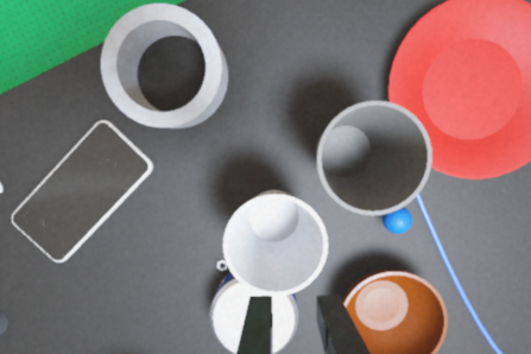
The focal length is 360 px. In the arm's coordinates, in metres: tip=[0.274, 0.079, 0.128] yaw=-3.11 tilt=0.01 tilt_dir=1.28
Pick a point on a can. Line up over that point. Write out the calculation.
Can: pixel (234, 311)
Where the gripper would land: (280, 207)
Error right in the image ≈ -0.046 m
Error up in the image ≈ -0.094 m
Image right, in the arm's axes = (cos(yaw), sin(yaw)) = (cos(-3.11), sin(-3.11)) = (-1.000, -0.032)
Image up, in the arm's axes = (-sin(yaw), cos(yaw)) = (0.032, -1.000)
Move = error right × image right + error up × image up = -0.046 × (-1.000, -0.032) + (-0.094) × (0.032, -1.000) = (0.043, 0.095) m
New position = tip + move = (0.274, 0.079) + (0.043, 0.095) = (0.317, 0.174) m
Length of the move = √(0.043² + 0.095²) = 0.104 m
Lined up before moving (within 0.02 m)? 0.104 ≥ 0.02, so no
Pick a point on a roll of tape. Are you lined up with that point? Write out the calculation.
Roll of tape: pixel (133, 46)
Where the gripper would land: (280, 207)
Error right in the image ≈ -0.133 m
Error up in the image ≈ 0.152 m
Image right, in the arm's axes = (cos(yaw), sin(yaw)) = (cos(-3.11), sin(-3.11)) = (-1.000, -0.032)
Image up, in the arm's axes = (-sin(yaw), cos(yaw)) = (0.032, -1.000)
Move = error right × image right + error up × image up = -0.133 × (-1.000, -0.032) + 0.152 × (0.032, -1.000) = (0.138, -0.148) m
New position = tip + move = (0.274, 0.079) + (0.138, -0.148) = (0.412, -0.069) m
Length of the move = √(0.138² + (-0.148)²) = 0.202 m
Lined up (within 0.02 m)? 0.202 ≥ 0.02, so no
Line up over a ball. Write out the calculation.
Ball: pixel (397, 221)
Where the gripper would land: (280, 207)
Error right in the image ≈ 0.109 m
Error up in the image ≈ -0.009 m
Image right, in the arm's axes = (cos(yaw), sin(yaw)) = (cos(-3.11), sin(-3.11)) = (-1.000, -0.032)
Image up, in the arm's axes = (-sin(yaw), cos(yaw)) = (0.032, -1.000)
Move = error right × image right + error up × image up = 0.109 × (-1.000, -0.032) + (-0.009) × (0.032, -1.000) = (-0.109, 0.006) m
New position = tip + move = (0.274, 0.079) + (-0.109, 0.006) = (0.165, 0.085) m
Length of the move = √((-0.109)² + 0.006²) = 0.109 m
Lined up before moving (within 0.02 m)? 0.109 ≥ 0.02, so no
